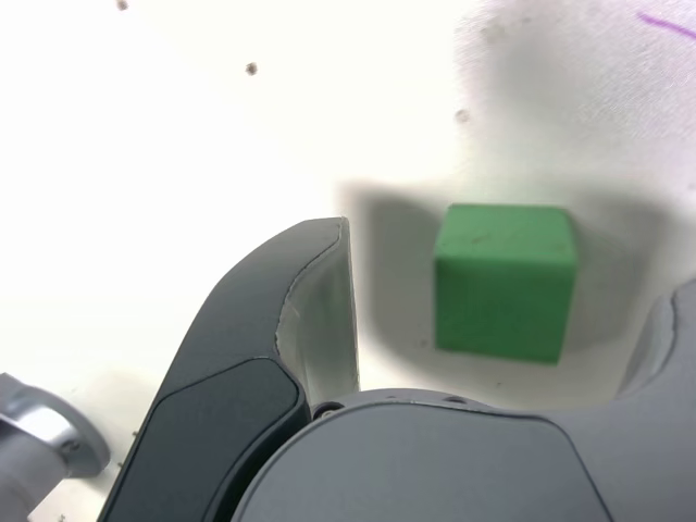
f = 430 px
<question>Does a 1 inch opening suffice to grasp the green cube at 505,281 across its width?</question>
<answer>no</answer>
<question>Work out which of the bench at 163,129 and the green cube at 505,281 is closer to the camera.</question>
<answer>green cube</answer>
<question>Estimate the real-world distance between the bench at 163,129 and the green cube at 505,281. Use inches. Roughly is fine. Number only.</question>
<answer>6</answer>
